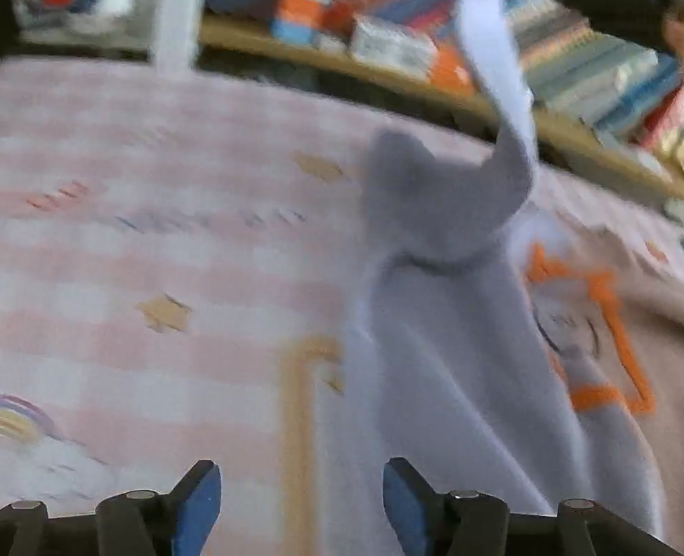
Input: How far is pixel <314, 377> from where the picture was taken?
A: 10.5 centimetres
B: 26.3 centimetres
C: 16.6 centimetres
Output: B
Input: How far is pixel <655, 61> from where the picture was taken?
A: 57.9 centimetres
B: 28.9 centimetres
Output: A
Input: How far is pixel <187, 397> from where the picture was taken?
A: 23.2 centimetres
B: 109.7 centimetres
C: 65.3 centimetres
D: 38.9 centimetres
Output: A
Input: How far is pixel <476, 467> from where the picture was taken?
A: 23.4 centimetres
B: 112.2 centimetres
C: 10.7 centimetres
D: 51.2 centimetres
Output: A
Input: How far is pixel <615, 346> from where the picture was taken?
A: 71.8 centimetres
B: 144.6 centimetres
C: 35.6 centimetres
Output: C
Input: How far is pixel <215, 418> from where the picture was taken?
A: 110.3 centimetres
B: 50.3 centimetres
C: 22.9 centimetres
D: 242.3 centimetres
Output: C
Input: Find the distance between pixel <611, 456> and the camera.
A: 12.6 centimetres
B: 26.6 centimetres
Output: B
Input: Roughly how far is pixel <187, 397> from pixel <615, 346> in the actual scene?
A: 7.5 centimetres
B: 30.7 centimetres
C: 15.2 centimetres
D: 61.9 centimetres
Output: B
